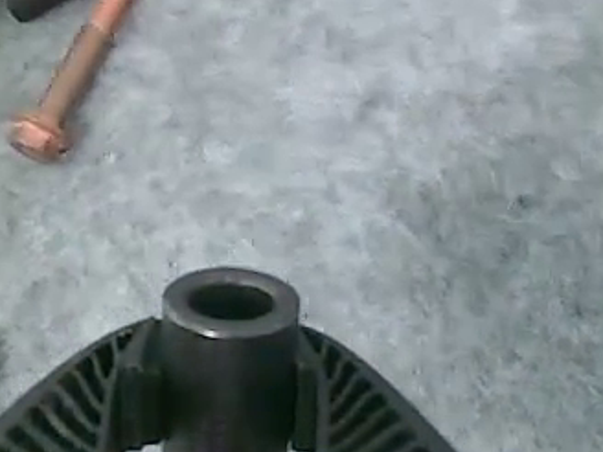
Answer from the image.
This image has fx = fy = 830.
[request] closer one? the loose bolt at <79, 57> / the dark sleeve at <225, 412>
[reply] I'd say the dark sleeve.
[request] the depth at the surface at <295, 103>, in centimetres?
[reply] Approximately 25.3 cm.
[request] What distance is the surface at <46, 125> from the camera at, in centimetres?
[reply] Maybe 25.0 cm.
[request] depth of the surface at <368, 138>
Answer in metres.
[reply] Looks like 0.244 m.
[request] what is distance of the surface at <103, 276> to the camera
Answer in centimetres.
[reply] It's 24.6 cm away.
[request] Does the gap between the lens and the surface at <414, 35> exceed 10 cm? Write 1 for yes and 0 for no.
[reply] 1
